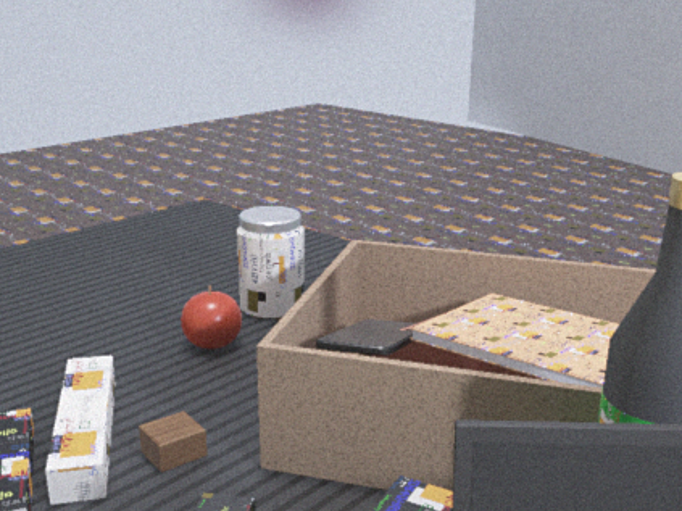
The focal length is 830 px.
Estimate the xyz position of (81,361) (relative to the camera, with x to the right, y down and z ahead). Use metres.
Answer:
(-0.266, 0.110, 0.852)

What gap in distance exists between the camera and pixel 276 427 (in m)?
0.713

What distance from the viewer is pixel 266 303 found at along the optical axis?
1027 mm

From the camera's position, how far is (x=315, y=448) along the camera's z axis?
709 mm

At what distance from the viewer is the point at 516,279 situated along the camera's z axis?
0.915 metres

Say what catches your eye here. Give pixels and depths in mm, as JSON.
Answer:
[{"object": "phone", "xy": [368, 337], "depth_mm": 774}, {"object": "block", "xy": [173, 440], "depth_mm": 722}, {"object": "jar", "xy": [270, 261], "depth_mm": 1009}]

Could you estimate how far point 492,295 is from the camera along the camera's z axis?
0.884m

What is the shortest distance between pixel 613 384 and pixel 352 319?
460 millimetres

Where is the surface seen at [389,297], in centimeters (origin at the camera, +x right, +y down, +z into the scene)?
(5.6, 4.9, 96.5)

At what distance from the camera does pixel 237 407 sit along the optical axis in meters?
0.834

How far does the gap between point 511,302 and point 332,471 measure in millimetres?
277

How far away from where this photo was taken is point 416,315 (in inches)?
37.90

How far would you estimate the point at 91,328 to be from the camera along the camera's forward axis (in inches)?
39.94
